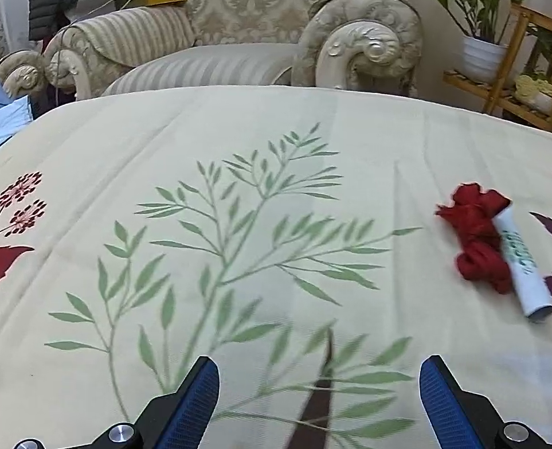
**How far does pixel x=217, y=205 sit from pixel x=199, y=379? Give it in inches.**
5.4 in.

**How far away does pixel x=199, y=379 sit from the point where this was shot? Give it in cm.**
9.9 cm.

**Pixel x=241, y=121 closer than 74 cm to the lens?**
Yes.

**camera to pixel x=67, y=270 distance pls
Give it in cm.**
18.6 cm.

